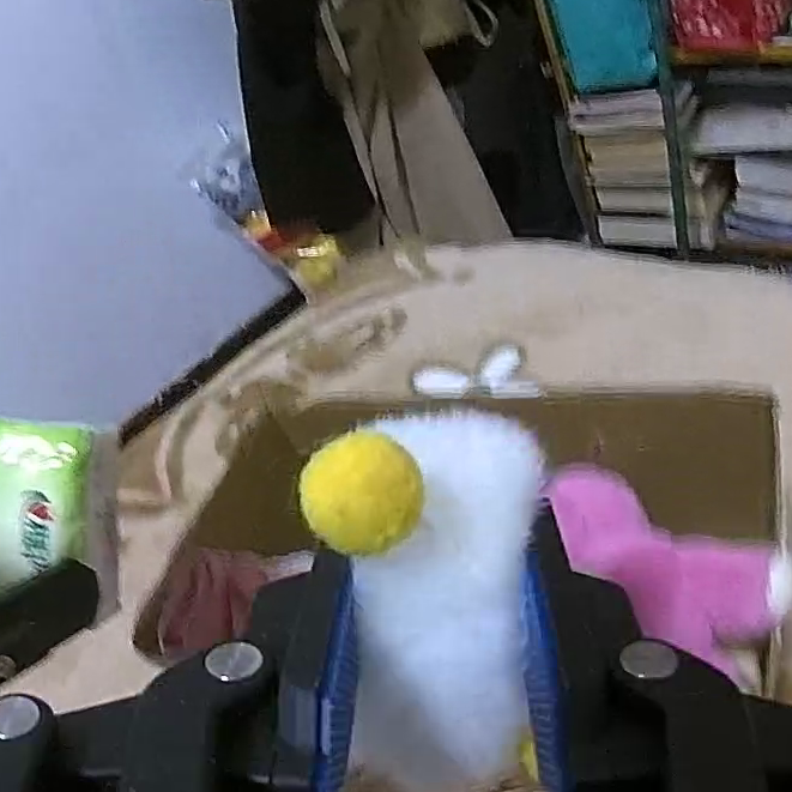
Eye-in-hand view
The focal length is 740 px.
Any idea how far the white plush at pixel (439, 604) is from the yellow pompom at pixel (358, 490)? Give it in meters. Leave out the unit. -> 0.021
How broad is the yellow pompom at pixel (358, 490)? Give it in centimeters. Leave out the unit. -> 1.9
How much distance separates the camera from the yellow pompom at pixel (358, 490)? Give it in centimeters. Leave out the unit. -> 10.5
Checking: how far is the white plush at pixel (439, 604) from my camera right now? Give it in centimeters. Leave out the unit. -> 10.6
